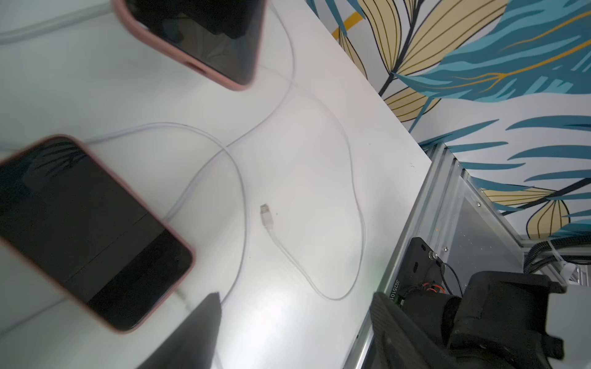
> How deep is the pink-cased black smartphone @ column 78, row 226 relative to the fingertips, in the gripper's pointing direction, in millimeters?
Approx. 67 mm.
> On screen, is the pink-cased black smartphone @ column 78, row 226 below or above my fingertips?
The pink-cased black smartphone @ column 78, row 226 appears above the fingertips in the image.
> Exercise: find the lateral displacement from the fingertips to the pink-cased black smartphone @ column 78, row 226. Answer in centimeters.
16.7 cm to the left, roughly.
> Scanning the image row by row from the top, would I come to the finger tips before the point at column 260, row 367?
Yes.
